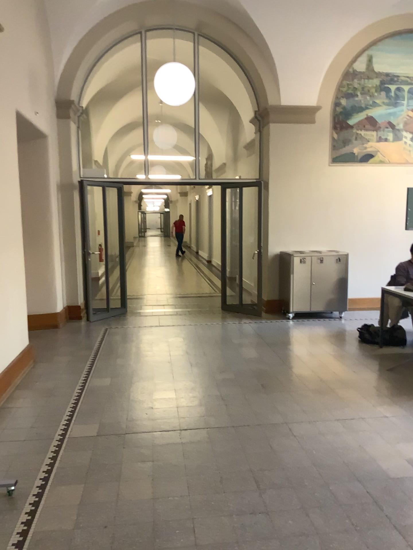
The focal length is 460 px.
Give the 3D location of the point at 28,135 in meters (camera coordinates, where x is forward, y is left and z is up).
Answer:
(4.75, 1.85, 1.39)

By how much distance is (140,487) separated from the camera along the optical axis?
2.63 m

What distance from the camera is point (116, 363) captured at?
478 cm

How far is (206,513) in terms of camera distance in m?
2.40

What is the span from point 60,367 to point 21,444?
1.55 m

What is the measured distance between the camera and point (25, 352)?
453cm

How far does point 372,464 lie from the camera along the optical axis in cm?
284

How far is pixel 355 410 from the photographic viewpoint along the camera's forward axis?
363 cm

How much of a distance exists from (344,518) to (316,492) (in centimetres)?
23

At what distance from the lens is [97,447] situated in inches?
122

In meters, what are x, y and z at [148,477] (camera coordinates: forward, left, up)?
(2.74, 0.34, -1.25)

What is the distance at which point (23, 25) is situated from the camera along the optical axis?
4555 millimetres

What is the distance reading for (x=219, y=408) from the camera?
12.2ft

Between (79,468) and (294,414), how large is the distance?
5.43 feet

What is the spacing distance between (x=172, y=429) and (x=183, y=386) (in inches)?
32.9

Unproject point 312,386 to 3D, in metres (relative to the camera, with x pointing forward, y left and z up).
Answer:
(4.13, -0.96, -1.07)
